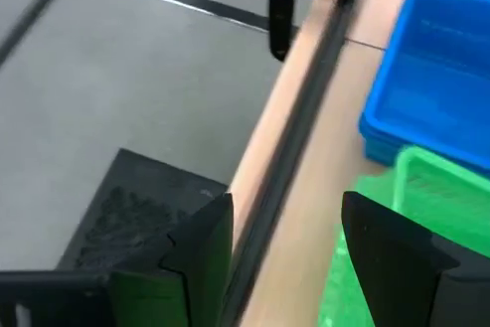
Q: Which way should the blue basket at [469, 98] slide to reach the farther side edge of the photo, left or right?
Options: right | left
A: left
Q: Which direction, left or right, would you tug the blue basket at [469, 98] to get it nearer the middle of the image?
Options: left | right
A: left
